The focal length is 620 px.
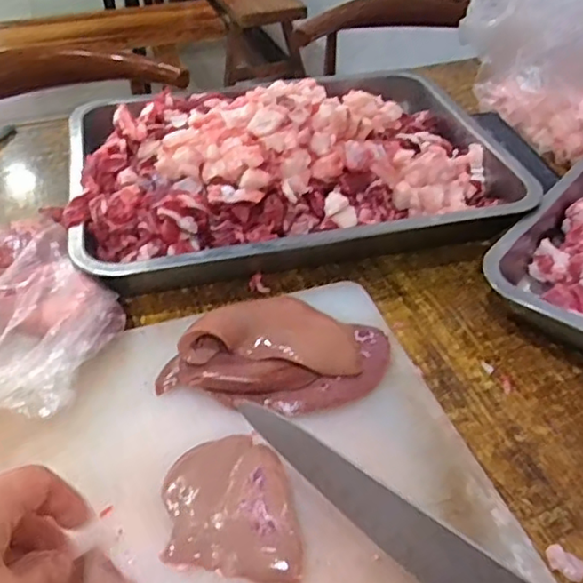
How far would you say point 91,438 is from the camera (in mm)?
378

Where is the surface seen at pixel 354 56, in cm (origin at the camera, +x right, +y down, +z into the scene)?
(17.7, -66.4, 173.1)

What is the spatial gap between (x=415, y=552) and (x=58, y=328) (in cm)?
24.9

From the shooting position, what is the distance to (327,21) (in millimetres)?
1048

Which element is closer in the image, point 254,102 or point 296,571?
point 296,571

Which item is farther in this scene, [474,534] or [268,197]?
[268,197]

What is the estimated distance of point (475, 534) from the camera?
0.333 meters

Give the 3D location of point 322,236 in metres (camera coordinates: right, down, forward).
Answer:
(0.024, -0.042, 0.478)

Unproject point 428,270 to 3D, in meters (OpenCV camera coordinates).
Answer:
(0.114, -0.017, 0.514)

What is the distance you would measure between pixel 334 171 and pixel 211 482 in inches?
10.74

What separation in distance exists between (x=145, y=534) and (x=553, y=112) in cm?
55.9

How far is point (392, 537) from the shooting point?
29.5 cm

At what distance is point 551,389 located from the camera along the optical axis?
1.395 ft

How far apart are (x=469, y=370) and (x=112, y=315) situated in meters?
0.252

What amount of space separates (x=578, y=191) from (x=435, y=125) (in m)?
0.166

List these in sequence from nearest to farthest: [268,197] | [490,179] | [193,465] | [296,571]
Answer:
[296,571]
[193,465]
[268,197]
[490,179]

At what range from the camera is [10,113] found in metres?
2.280

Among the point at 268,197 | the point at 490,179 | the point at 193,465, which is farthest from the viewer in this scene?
the point at 490,179

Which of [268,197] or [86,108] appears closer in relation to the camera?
[268,197]

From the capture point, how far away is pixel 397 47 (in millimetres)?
1536

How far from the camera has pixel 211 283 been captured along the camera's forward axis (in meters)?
0.499

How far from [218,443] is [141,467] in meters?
0.046

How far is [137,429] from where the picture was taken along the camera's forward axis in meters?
0.383
